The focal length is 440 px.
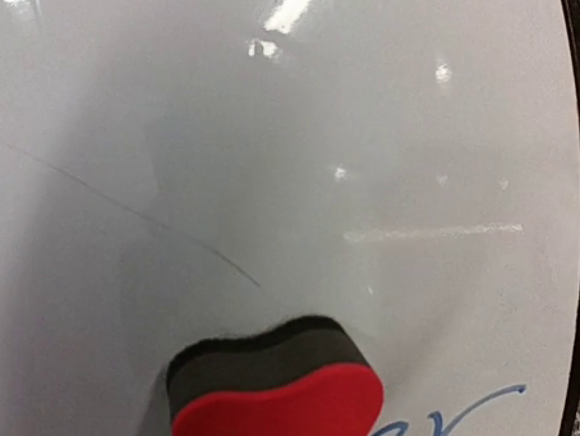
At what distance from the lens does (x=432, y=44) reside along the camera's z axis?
7.8 centimetres

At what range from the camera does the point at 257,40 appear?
74 millimetres

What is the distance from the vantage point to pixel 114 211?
77 millimetres

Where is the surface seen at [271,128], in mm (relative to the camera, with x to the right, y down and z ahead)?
(-3, -16, 78)

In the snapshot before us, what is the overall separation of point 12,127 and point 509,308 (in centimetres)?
11.3

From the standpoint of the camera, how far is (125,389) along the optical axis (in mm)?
85

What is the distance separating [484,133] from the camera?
0.08 meters

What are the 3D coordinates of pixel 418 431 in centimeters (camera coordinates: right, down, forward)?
(3.3, 5.3, 9.7)

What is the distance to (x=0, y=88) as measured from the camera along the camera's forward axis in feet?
0.23

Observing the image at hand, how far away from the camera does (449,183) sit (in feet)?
0.28

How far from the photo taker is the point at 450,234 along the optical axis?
87 millimetres

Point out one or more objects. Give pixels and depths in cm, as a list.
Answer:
- red eraser (272, 421): 6.8 cm

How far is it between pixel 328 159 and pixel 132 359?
0.06m

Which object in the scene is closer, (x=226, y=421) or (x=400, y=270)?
(x=226, y=421)

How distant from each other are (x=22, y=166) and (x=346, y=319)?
0.07 m

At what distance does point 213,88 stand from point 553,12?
0.248ft
